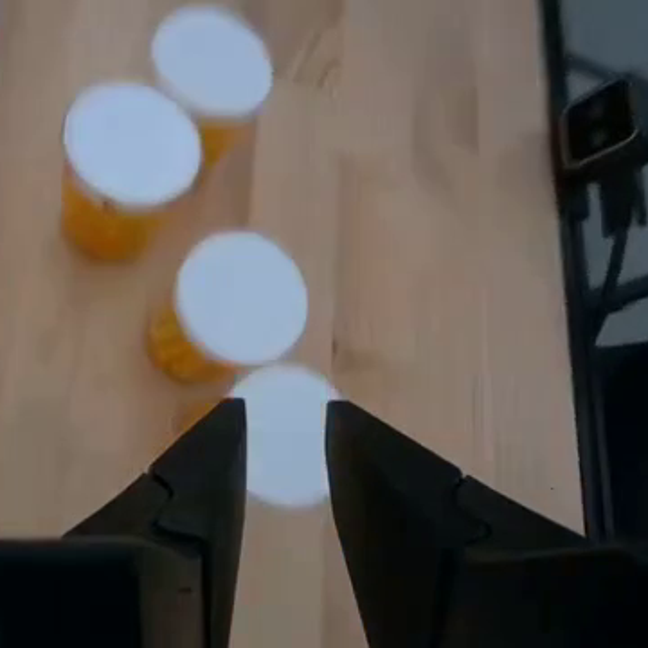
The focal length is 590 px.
Quick one: is the white cap at 132,141 under 3 centimetres wide?
No
